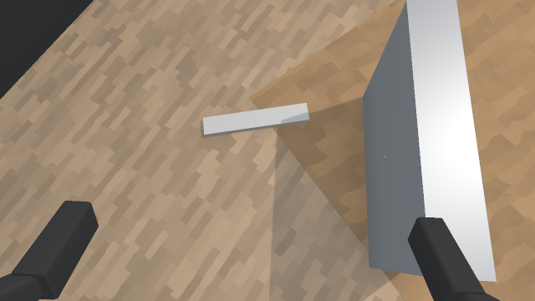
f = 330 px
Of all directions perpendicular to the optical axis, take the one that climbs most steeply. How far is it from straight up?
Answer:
72°
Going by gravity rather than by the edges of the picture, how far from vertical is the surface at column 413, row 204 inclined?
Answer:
0°
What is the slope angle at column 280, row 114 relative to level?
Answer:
0°
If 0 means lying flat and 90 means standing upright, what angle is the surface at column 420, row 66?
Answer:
0°
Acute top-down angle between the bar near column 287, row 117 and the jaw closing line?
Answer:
10°
